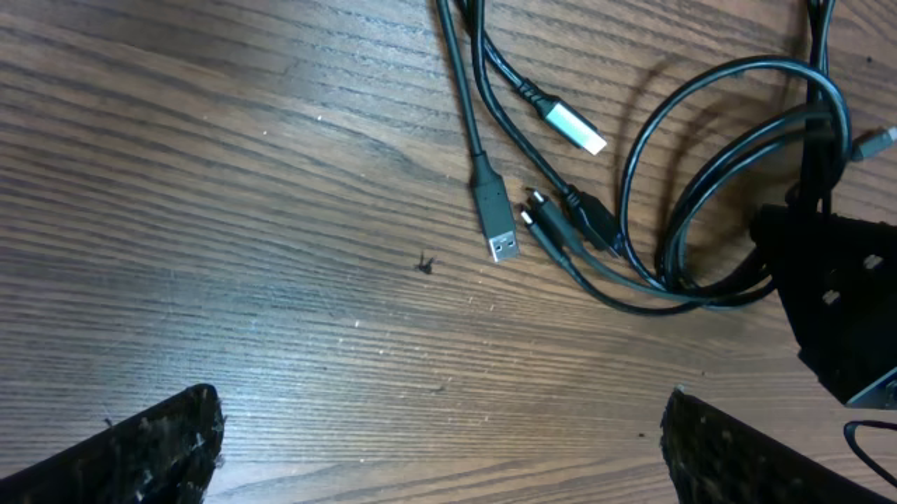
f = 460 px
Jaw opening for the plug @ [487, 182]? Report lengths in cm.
1.5 cm

